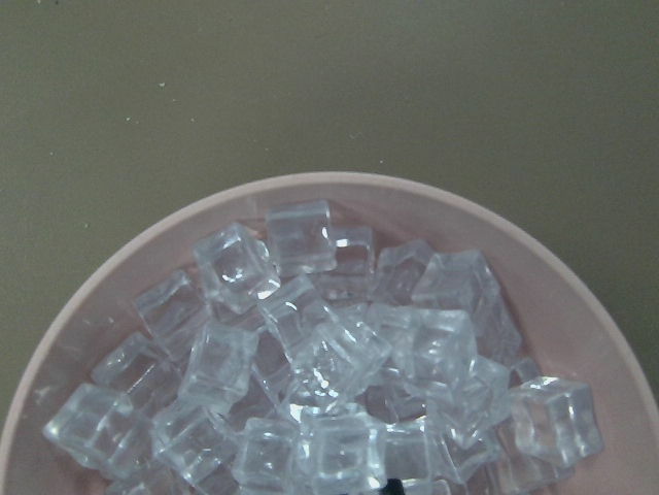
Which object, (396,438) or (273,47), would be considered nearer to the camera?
(396,438)

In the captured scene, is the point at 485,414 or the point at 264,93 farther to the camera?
the point at 264,93

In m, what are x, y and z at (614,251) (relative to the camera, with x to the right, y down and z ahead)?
(0.144, 0.000, 0.242)

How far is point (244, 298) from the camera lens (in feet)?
0.573

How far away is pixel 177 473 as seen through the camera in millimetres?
169

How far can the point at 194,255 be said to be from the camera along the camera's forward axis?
0.550ft

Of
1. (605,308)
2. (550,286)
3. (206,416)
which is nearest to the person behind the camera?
(550,286)

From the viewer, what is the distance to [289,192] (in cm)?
15.1

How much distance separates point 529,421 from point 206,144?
19.3cm

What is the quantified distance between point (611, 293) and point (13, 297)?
0.301 metres

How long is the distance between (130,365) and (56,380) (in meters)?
0.025

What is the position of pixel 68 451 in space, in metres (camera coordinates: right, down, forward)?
(-0.085, 0.065, 0.155)

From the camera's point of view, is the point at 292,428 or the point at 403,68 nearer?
the point at 292,428

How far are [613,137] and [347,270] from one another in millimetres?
168

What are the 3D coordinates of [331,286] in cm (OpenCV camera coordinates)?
(0.0, 1.3, 17.9)

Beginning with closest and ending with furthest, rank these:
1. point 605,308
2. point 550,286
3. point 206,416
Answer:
point 550,286, point 206,416, point 605,308

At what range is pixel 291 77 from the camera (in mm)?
250

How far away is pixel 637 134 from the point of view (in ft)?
0.812

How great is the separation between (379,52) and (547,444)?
0.649 ft

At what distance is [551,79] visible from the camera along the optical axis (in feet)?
0.821

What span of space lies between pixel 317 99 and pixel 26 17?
0.531 feet

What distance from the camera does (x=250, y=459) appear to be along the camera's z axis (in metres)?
0.175

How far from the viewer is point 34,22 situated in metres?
0.253
